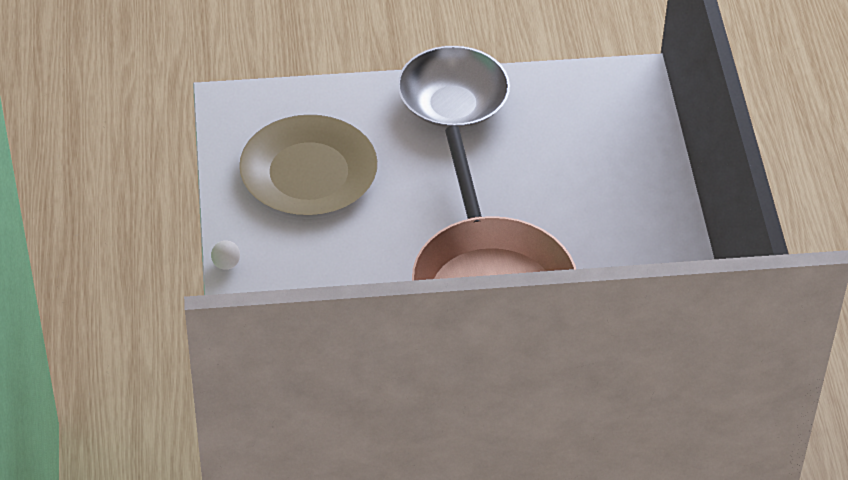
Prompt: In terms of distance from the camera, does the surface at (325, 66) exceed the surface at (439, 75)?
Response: Yes

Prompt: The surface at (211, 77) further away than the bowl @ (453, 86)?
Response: Yes

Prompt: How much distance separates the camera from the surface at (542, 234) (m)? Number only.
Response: 3.27

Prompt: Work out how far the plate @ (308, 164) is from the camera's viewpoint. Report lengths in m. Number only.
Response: 3.40

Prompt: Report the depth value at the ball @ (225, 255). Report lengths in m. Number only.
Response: 3.23

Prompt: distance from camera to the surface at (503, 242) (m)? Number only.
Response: 3.29

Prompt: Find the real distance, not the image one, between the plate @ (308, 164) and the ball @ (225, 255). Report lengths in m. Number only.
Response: 0.25

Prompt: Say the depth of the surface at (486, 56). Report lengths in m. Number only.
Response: 3.51

